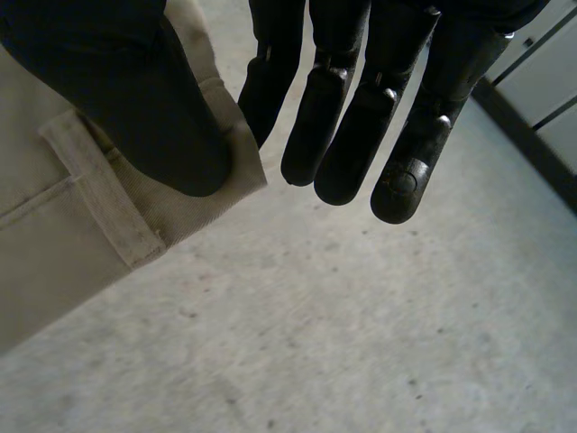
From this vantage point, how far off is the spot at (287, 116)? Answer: 803 mm.
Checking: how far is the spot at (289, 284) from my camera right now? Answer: 599 mm.
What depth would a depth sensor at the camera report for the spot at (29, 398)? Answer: 396 mm.
